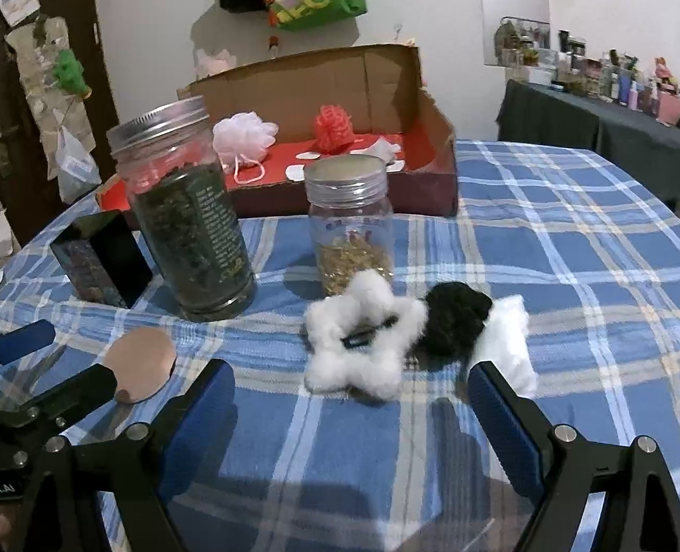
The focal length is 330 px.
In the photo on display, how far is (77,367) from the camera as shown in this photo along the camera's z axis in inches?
6.55

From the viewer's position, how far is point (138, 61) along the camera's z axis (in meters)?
1.090

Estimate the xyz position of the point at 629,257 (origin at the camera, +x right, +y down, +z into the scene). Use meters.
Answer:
(0.225, -0.015, 0.179)

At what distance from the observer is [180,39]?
3.377 ft

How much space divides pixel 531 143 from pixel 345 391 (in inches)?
42.77

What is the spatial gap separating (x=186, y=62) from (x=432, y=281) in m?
1.517

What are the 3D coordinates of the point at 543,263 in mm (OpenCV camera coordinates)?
(140, -9, 192)

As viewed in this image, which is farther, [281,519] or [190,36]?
[190,36]

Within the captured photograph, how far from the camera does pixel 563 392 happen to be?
0.118 metres

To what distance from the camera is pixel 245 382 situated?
0.153 metres

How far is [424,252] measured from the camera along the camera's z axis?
0.214 m

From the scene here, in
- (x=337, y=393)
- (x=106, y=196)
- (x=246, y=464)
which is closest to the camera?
(x=246, y=464)

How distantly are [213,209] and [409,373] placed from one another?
12.8 cm

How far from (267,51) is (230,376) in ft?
4.475

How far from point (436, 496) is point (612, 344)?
0.404ft

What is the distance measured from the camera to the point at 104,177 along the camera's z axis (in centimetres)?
125.7

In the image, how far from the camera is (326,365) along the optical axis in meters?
0.141

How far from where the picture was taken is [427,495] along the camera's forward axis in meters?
0.098

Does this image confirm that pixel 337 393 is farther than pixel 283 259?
No

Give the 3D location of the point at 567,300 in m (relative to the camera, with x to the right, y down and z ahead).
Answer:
(0.130, 0.014, 0.153)

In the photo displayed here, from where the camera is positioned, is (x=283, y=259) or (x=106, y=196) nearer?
(x=283, y=259)

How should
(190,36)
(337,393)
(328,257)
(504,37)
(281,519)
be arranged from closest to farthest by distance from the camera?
(281,519) → (337,393) → (328,257) → (504,37) → (190,36)

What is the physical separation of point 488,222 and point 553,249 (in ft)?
0.188
